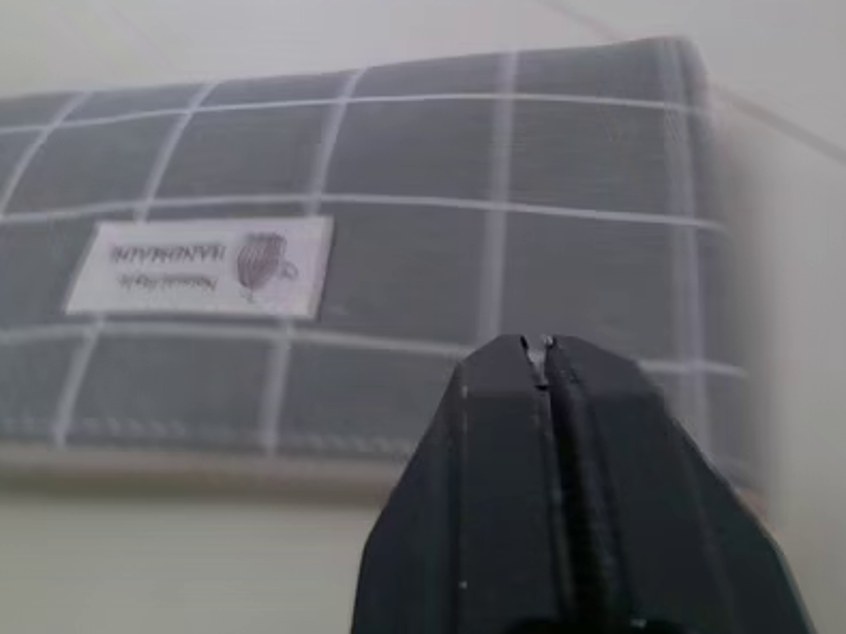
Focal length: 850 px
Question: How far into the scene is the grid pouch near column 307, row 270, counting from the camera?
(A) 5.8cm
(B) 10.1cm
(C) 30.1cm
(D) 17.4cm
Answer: D

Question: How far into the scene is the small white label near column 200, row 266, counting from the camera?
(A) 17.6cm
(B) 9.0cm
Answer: A

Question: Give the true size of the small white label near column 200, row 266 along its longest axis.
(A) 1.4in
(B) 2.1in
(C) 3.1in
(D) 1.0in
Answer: B

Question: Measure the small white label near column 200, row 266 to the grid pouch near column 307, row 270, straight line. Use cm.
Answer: 2.3cm

